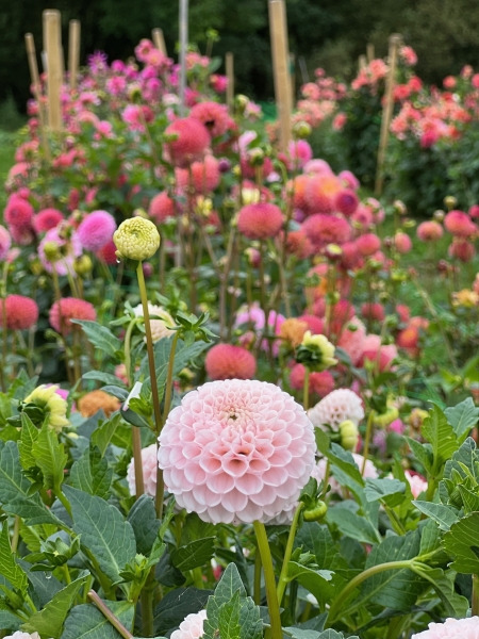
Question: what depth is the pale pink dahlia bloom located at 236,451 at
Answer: Depth: 30.0 inches.

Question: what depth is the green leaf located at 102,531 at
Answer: Depth: 31.1 inches.

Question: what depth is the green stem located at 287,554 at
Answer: Depth: 31.2 inches.

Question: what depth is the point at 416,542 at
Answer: Depth: 33.3 inches.

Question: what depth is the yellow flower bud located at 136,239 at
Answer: Depth: 31.4 inches.

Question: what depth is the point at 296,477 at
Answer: Depth: 30.2 inches.

